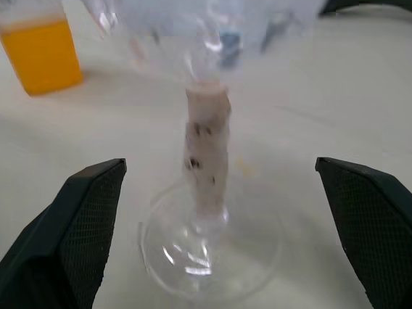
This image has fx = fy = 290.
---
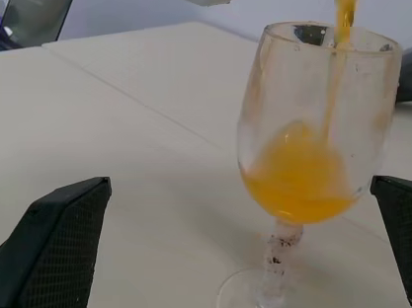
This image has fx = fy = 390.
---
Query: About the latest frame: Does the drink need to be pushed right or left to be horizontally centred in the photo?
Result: left
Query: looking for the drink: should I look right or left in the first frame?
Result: left
